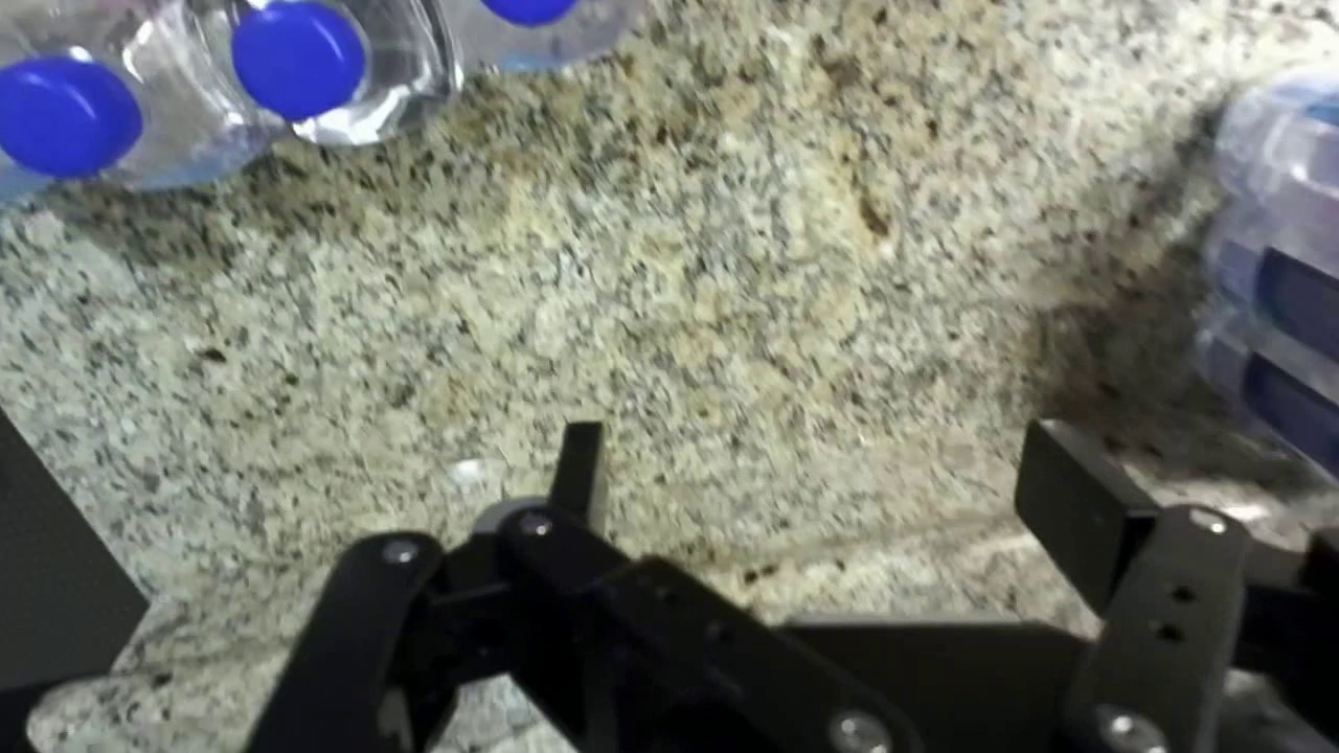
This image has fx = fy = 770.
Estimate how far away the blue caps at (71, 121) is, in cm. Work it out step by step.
Physical size ≈ 3.2 cm
Edge pixels: (71, 50), (71, 178)
Apparent size = 178 − 50 = 128 px
Distance = focal length × physical size ÷ apparent size = 770 × 3.2 ÷ 128 = 19.2 cm
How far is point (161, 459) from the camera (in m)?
0.467
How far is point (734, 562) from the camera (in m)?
0.442
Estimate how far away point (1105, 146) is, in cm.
42.0
